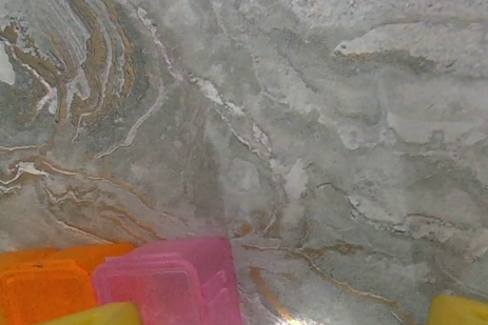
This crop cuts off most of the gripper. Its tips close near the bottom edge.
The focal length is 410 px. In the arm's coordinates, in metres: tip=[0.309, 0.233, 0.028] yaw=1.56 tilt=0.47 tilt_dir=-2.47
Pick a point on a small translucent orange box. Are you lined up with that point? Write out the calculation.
Small translucent orange box: at (0, 293)
Spot straight below the gripper: (299, 296)
Gap right in the image ≈ -0.074 m
Gap up in the image ≈ 0.002 m
Image right, in the arm's axes = (cos(yaw), sin(yaw)) = (cos(1.56), sin(1.56)) = (0.011, 1.000)
Image up, in the arm's axes = (-sin(yaw), cos(yaw)) = (-1.000, 0.011)
Move = gap right * image right + gap up * image up = -0.074 * (0.011, 1.000) + 0.002 * (-1.000, 0.011) = (-0.003, -0.074) m
Goal = tip + move = (0.309, 0.233) + (-0.003, -0.074) = (0.306, 0.159) m
Distance to move = sqrt((-0.003)^2 + (-0.074)^2) = 0.074 m
Lined up (within 0.02 m)? 0.074 >= 0.02, so no
